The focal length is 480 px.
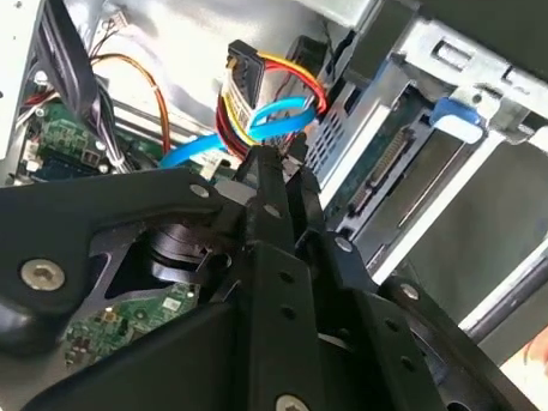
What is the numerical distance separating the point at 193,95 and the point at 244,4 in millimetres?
67

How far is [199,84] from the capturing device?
1.025 ft

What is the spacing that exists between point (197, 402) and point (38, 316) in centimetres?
2.5

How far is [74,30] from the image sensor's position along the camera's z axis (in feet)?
0.567

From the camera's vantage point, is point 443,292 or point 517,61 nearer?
point 517,61

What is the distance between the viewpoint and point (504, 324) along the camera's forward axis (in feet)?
0.647

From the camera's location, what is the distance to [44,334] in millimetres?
65

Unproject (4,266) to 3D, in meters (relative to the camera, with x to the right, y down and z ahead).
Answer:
(-0.039, 0.009, 0.065)

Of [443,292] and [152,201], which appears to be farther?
[443,292]

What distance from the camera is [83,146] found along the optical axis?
31.3 cm

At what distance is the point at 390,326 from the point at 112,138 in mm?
188

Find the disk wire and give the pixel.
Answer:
(308,79)

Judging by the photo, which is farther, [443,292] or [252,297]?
[443,292]

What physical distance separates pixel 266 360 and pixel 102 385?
23mm

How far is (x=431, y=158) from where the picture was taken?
0.178 meters

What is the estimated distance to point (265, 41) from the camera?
0.301 m

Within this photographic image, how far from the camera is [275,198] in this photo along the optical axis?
0.130m

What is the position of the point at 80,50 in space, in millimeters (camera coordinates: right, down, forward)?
(-74, -59, 177)
